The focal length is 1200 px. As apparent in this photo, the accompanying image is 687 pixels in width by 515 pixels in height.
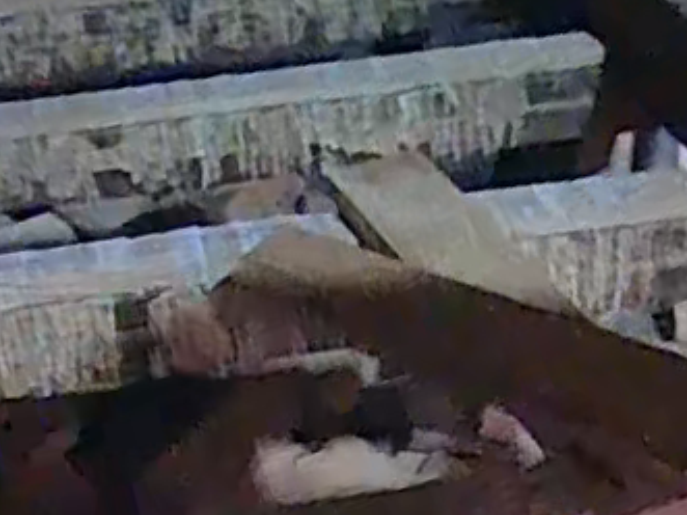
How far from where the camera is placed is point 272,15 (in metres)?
1.407

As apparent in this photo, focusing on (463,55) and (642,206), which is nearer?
(642,206)

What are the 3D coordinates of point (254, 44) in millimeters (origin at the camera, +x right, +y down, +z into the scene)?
(-106, -247, 1427)

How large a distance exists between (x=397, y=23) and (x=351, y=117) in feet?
1.101

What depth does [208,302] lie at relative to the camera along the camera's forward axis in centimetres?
89.0

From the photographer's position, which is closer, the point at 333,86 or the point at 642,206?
the point at 642,206

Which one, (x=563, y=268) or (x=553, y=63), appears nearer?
(x=563, y=268)

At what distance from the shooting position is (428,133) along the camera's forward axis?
1182mm

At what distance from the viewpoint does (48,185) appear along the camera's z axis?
113.0 centimetres

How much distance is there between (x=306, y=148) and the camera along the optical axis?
116.0cm

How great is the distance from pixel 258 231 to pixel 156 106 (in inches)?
10.68

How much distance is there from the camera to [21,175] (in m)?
1.122

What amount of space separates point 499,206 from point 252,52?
564 millimetres

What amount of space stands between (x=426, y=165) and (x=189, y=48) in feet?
1.279

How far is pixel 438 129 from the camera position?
1184 mm

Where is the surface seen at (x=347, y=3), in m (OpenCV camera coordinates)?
(0.003, -0.292, 1.426)

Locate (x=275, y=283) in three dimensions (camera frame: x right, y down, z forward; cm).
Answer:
(-5.2, 2.0, 90.4)

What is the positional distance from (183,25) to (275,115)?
29.2cm

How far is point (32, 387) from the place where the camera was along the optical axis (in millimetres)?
893

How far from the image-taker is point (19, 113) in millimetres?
1105

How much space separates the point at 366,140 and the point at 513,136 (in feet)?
0.466
